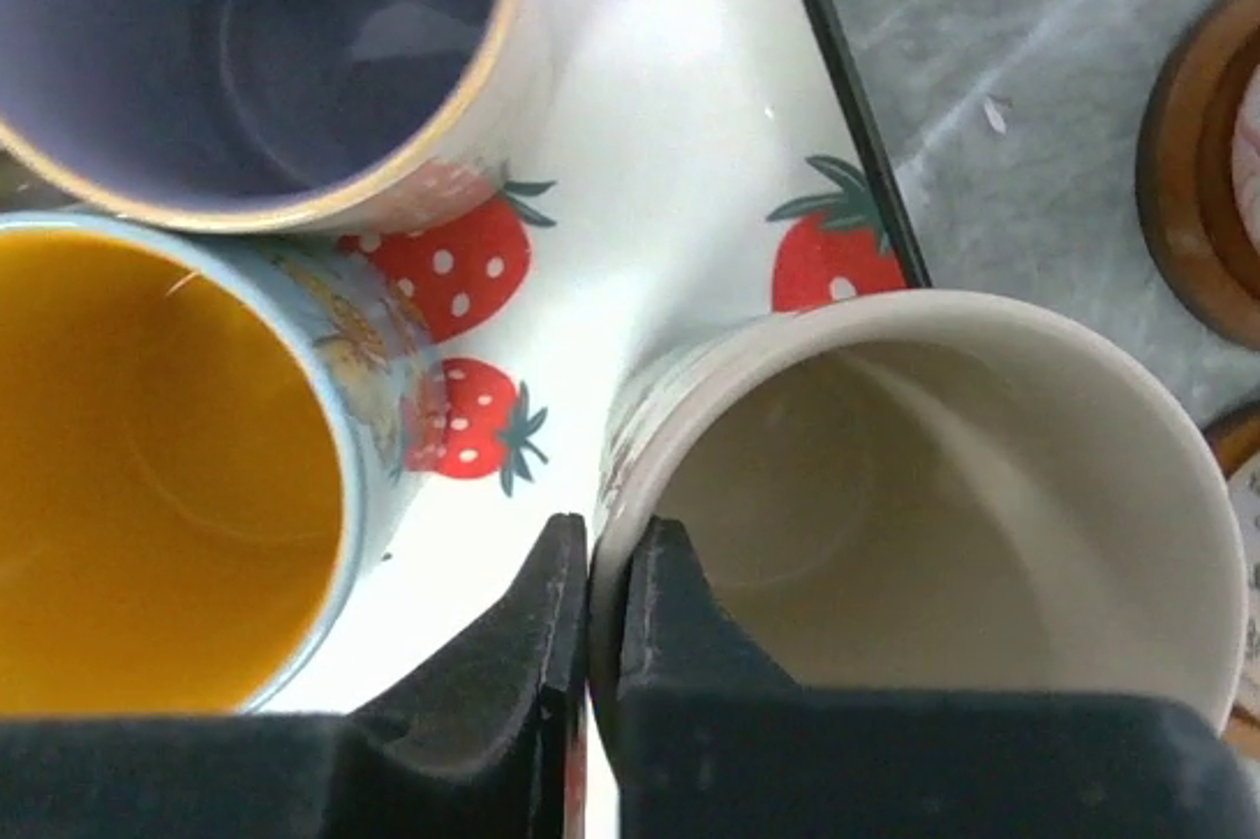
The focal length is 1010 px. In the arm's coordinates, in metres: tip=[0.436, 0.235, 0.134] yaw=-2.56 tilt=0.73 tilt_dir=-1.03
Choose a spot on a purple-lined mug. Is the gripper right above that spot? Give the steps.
Purple-lined mug: pixel (239, 40)
Where the gripper would land: (627, 422)
Error right in the image ≈ -0.092 m
Error up in the image ≈ 0.094 m
Image right, in the arm's axes = (cos(yaw), sin(yaw)) = (cos(-2.56), sin(-2.56)) = (-0.836, -0.549)
Image up, in the arm's axes = (-sin(yaw), cos(yaw)) = (0.549, -0.836)
Move = error right × image right + error up × image up = -0.092 × (-0.836, -0.549) + 0.094 × (0.549, -0.836) = (0.129, -0.028) m
Goal = tip + move = (0.436, 0.235) + (0.129, -0.028) = (0.565, 0.207) m
Length of the move = √(0.129² + (-0.028)²) = 0.132 m
Lined up (within 0.02 m)? 0.132 ≥ 0.02, so no
